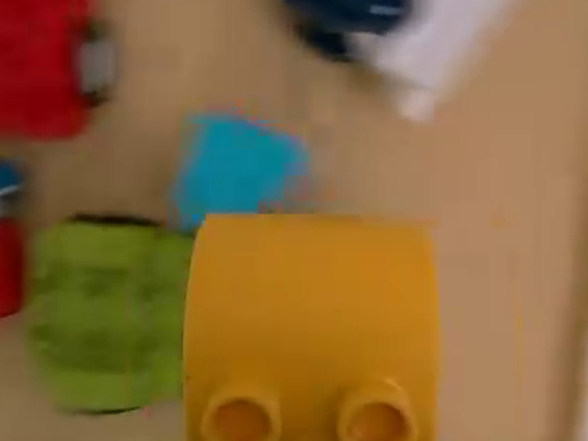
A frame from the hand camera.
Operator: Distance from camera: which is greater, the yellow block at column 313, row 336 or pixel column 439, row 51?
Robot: pixel column 439, row 51
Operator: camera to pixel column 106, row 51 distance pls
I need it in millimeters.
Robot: about 216 millimeters
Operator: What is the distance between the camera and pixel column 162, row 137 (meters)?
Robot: about 0.220 meters
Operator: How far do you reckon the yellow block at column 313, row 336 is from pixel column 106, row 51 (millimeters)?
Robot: about 168 millimeters
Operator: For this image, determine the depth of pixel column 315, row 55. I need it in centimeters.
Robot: about 21.7 centimeters
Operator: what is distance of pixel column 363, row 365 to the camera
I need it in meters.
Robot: about 0.078 meters
